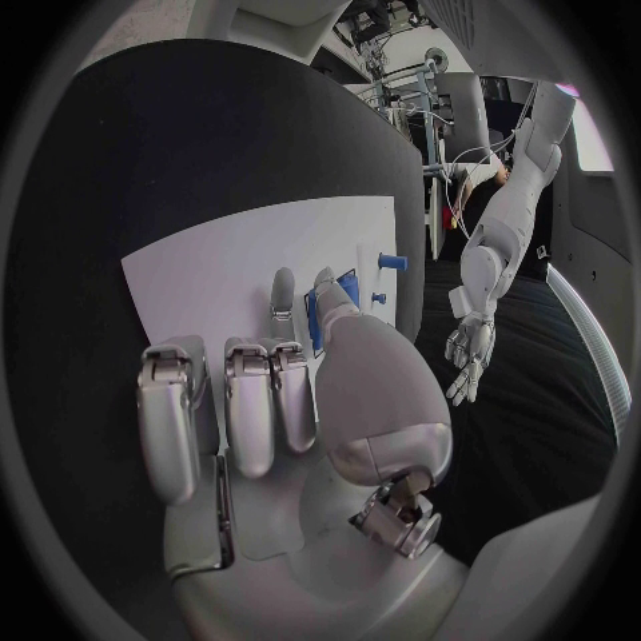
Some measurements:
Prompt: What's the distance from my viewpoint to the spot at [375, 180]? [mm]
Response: 250

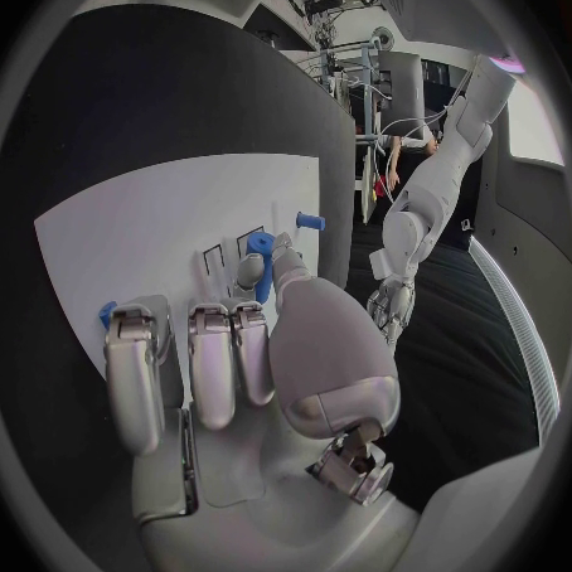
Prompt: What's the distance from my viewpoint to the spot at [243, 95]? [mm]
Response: 136

